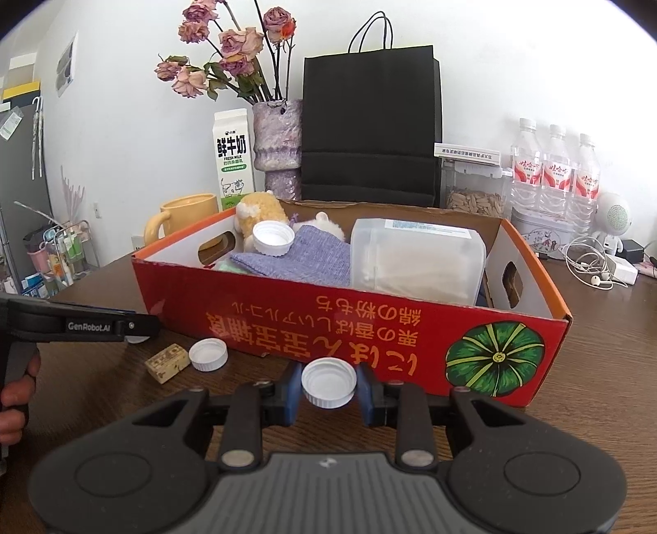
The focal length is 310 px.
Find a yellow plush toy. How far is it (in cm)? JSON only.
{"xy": [258, 206], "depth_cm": 32.7}
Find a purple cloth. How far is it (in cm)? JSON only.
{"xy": [318, 258], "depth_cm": 30.5}
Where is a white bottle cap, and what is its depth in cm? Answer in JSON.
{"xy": [327, 379], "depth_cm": 12.6}
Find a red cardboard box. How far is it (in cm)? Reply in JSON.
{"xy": [500, 349], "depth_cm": 14.9}
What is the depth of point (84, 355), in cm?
21.7
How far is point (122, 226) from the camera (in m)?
1.16
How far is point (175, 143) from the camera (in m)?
0.81
